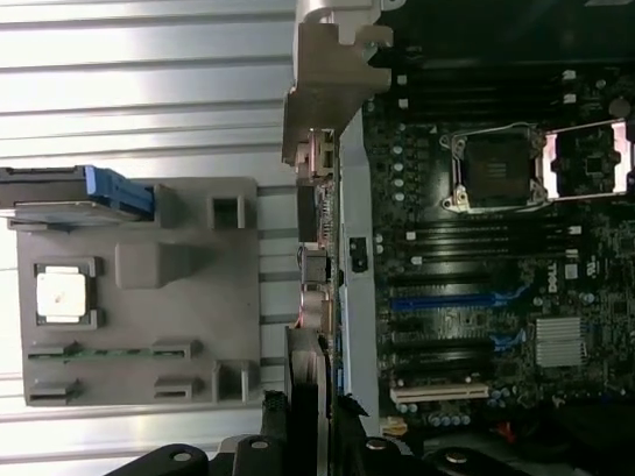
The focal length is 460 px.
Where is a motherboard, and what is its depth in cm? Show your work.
Position in the image: (515, 212)
Edges: (510, 68), (512, 416)
Span in the image = sqrt((512 - 510)**2 + (416 - 68)**2) = 348 px
True span ~ 31.4 cm
Depth = focal length * true span / span in the image = 460 * 31.4 / 348 = 41.5 cm
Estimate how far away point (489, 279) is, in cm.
41.7
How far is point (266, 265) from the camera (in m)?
0.433
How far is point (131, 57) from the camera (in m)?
0.419
